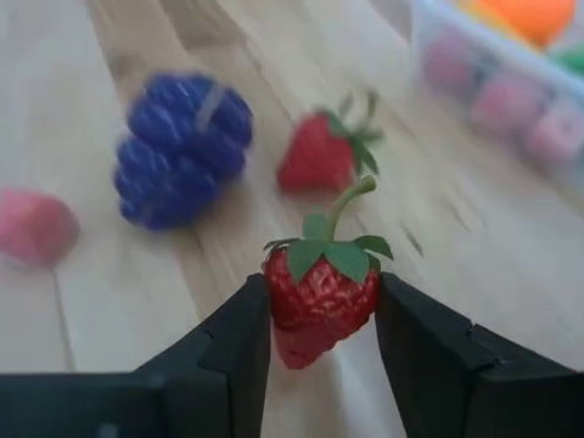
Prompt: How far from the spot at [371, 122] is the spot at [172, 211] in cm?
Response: They're about 11.6 centimeters apart.

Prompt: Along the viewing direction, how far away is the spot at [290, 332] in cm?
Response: 10.4 centimeters or so.

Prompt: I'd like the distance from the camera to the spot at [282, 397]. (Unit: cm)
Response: It's about 13.3 centimeters away.

